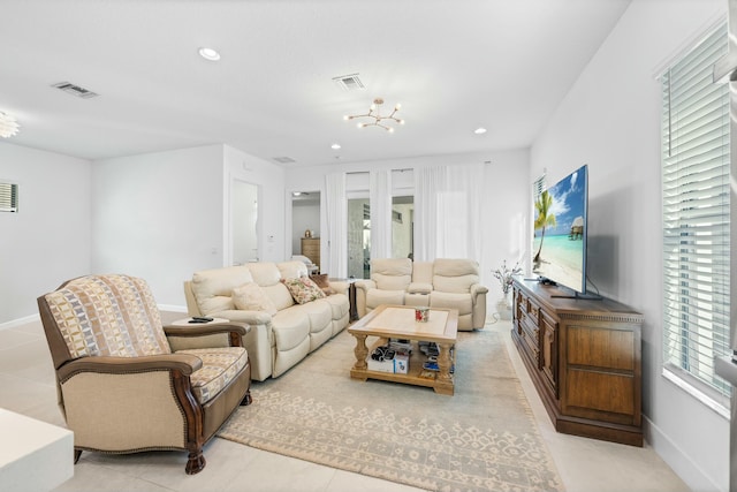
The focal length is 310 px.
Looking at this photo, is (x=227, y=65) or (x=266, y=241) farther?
(x=266, y=241)

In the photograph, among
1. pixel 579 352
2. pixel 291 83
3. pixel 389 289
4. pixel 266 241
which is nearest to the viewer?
pixel 579 352

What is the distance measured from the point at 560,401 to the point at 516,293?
1.85m

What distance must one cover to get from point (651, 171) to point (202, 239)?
546cm

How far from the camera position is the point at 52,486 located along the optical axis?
442 millimetres

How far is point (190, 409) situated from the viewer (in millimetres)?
1631

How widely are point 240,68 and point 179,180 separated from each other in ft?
10.4

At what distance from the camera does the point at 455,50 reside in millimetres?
2496

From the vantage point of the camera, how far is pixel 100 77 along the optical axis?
2.88m

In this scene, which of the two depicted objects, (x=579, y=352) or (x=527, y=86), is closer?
(x=579, y=352)

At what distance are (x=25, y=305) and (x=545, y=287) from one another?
7251 mm

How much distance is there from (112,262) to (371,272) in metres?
4.78

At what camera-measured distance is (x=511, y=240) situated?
17.5 feet

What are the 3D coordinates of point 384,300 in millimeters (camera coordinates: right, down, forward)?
(225, 784, 4453)

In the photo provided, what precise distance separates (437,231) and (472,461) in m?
4.22

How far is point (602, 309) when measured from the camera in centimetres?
194

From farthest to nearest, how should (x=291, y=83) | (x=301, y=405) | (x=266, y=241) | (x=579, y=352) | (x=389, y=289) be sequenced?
(x=266, y=241) → (x=389, y=289) → (x=291, y=83) → (x=301, y=405) → (x=579, y=352)

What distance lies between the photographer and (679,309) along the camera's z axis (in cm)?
167

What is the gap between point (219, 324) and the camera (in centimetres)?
223

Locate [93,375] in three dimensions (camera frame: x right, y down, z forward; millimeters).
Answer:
(-1446, 679, 1619)

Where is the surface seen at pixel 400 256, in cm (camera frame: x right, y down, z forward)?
(71, 23, 685)

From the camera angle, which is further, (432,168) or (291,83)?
(432,168)

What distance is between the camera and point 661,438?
1.75m
